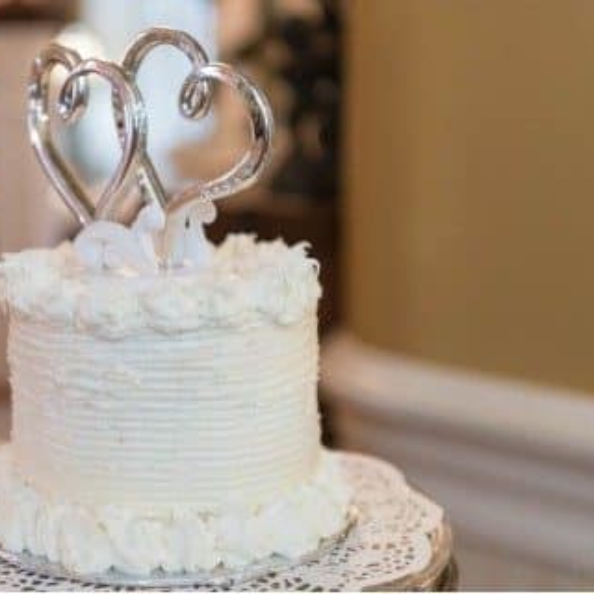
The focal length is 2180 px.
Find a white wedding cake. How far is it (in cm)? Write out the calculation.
Position in the image: (158, 359)
Opposite edges: (136, 39), (173, 570)
Span in the image = √((173 − 136)² + (570 − 39)²) = 532 px
True span ≈ 28.0 cm
Depth = focal length × true span / span in the image = 2180 × 28.0 / 532 = 114.7 cm
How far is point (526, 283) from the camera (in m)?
1.748
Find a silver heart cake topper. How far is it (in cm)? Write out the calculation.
Position in the image: (160, 210)
Opposite edges: (127, 51), (175, 268)
Span in the image = √((175 − 127)² + (268 − 51)²) = 222 px
True span ≈ 12.2 cm
Depth = focal length × true span / span in the image = 2180 × 12.2 / 222 = 119.8 cm
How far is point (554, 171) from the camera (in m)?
1.706
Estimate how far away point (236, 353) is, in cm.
113.9
